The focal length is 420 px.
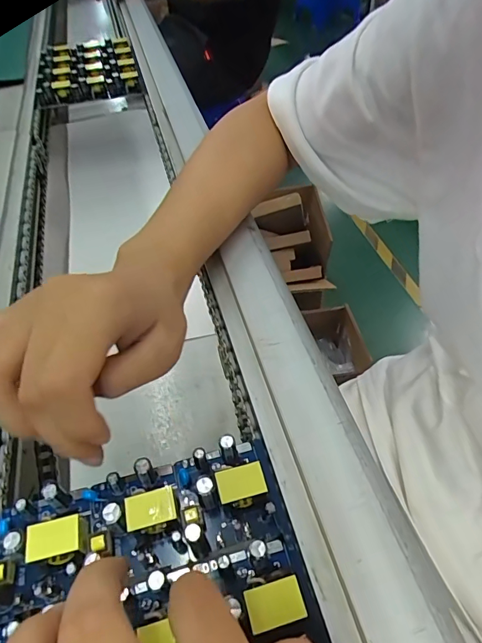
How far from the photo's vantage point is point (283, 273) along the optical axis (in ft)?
3.237

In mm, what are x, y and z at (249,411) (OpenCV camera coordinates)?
(5, 51, 238)

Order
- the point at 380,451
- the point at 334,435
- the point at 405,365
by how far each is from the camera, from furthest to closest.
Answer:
the point at 405,365, the point at 380,451, the point at 334,435

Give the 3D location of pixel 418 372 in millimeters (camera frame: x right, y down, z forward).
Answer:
(167, 48, 397)

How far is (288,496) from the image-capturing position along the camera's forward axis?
0.200m

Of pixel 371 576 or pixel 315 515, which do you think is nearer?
pixel 371 576

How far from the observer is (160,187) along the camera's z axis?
2.522 ft

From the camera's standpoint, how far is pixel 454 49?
0.210m

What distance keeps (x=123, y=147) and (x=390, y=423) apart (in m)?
0.572

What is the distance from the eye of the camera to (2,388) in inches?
6.42

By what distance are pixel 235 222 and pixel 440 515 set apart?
27.5 cm

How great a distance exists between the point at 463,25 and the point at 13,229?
334 millimetres

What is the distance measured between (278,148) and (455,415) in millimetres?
258

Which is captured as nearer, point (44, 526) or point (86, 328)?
point (86, 328)

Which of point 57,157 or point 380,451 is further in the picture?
point 57,157

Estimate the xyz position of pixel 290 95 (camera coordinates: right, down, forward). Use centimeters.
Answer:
(3.7, -17.0, 31.9)

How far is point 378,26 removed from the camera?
0.247m

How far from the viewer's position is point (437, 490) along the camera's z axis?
0.338 metres

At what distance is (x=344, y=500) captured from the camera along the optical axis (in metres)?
0.191

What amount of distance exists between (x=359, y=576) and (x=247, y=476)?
0.196 ft

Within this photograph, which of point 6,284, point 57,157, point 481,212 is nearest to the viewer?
point 481,212

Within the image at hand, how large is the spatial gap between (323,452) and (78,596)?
0.123 m

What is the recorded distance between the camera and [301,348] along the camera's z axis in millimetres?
248
